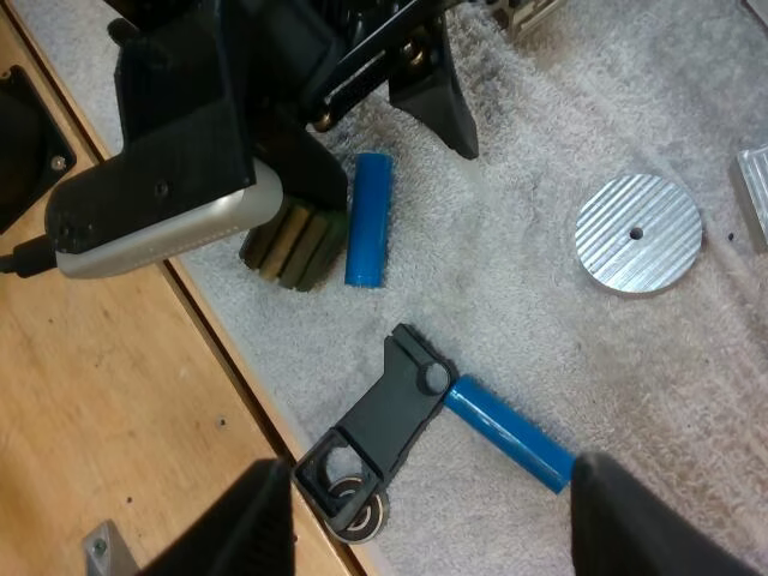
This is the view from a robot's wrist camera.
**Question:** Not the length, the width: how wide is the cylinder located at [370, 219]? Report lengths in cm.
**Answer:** 1.9 centimetres

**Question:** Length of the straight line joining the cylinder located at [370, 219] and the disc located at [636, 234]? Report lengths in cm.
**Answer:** 12.2 centimetres

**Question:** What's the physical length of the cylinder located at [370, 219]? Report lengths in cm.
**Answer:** 6.4 centimetres

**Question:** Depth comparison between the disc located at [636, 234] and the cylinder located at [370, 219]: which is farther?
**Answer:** the cylinder

